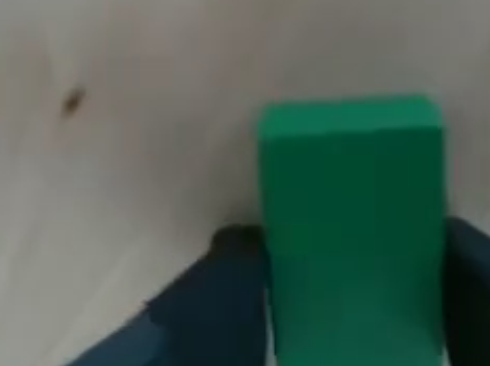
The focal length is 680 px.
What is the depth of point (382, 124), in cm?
9.0
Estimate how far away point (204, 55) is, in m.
0.108
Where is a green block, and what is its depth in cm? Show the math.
Location: (350, 151)
Opposite edges: (273, 301), (438, 301)
Span in pixels = 438 - 273 = 165 px
True span ≈ 2.3 cm
Distance from the camera = focal length * true span / span in pixels = 680 * 2.3 / 165 = 9.5 cm
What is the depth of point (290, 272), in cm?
9.4
